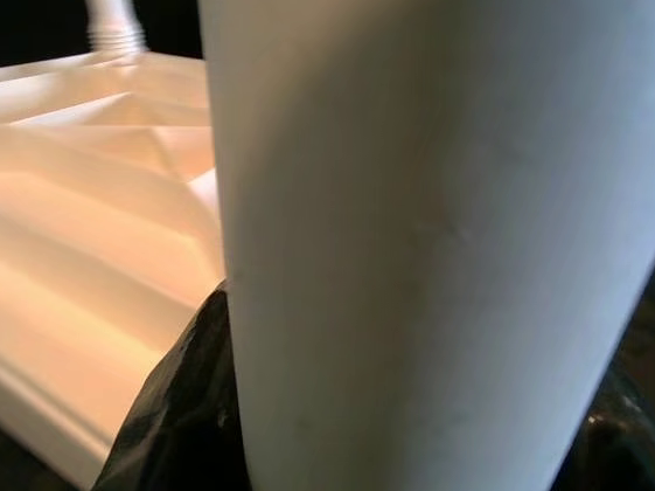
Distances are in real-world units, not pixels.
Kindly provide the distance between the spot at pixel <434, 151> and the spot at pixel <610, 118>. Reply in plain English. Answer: Straight-line distance, the spot at pixel <434, 151> to the spot at pixel <610, 118>: 1.8 cm.
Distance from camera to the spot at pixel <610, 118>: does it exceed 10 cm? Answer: no
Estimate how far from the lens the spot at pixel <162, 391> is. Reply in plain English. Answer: Seen from the camera, the spot at pixel <162, 391> lies at a depth of 6.1 cm.
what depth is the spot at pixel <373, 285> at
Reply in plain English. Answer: The distance from the camera to the spot at pixel <373, 285> is 5.4 cm.
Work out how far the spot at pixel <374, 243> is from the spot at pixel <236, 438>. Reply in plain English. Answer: Between the spot at pixel <374, 243> and the spot at pixel <236, 438>, the distance is 3.2 cm.
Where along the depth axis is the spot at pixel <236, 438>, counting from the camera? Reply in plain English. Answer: In camera coordinates, the spot at pixel <236, 438> has a depth of 6.2 cm.
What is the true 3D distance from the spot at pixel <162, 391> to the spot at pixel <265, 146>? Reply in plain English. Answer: The distance from the spot at pixel <162, 391> to the spot at pixel <265, 146> is 3.4 cm.
